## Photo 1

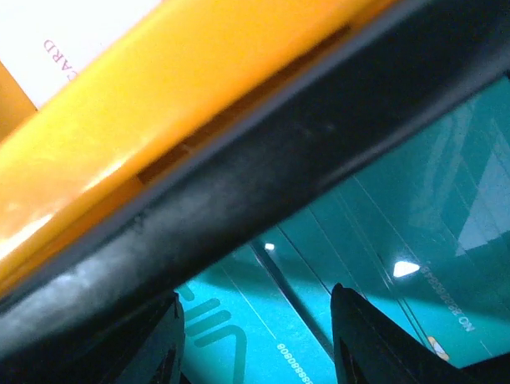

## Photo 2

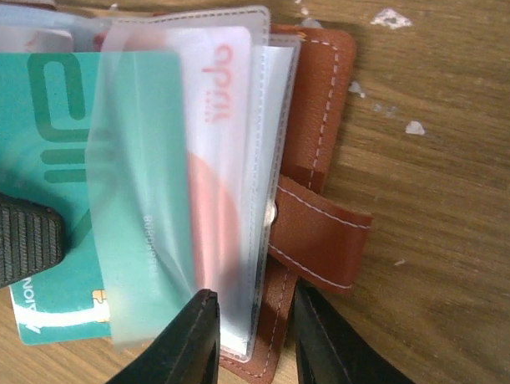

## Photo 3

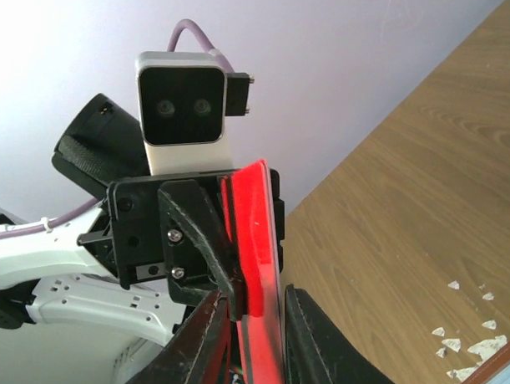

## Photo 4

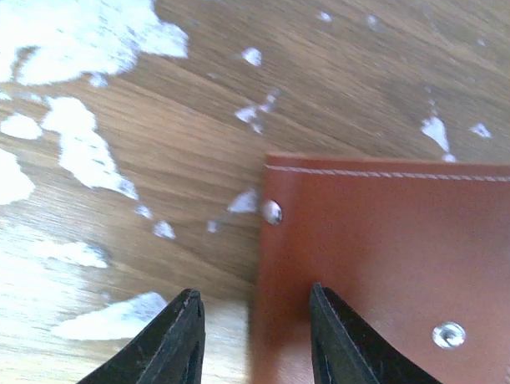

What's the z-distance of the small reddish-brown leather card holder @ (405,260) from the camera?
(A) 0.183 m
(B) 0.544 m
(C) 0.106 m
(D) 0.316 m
C
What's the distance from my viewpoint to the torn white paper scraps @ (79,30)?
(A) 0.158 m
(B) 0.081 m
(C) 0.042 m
B
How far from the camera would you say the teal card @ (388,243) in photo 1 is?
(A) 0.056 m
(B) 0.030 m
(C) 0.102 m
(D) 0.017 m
C
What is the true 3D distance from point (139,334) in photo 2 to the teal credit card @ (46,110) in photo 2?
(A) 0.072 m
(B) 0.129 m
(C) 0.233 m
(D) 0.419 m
A
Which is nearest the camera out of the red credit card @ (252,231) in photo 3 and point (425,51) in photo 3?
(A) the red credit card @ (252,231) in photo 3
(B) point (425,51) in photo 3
A
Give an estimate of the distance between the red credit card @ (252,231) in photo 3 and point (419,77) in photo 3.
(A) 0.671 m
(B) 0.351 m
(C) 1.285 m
A
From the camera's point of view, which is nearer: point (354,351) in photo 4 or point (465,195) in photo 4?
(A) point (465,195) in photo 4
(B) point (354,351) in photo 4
B
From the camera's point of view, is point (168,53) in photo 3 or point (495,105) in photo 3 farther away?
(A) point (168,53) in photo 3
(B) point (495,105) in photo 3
B
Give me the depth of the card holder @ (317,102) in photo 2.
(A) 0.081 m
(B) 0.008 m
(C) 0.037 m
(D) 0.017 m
A
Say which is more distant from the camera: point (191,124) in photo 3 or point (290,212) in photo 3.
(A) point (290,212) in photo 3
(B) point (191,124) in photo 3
A
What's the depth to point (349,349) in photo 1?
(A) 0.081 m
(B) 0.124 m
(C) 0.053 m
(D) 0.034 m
A
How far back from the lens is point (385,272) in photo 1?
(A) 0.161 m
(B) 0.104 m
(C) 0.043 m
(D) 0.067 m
B
